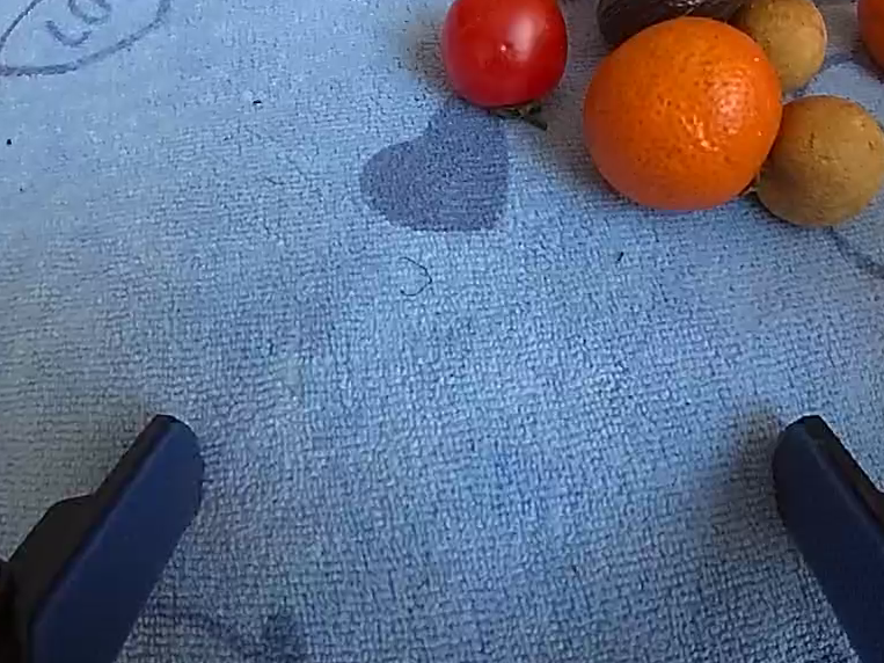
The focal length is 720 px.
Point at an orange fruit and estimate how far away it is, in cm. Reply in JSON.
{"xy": [679, 114], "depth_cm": 11.8}
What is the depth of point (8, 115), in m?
0.155
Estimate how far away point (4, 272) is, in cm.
12.9
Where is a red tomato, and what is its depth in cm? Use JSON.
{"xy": [505, 30], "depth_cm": 14.0}
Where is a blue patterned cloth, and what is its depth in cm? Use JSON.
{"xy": [487, 632], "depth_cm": 9.4}
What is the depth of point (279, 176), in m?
0.145
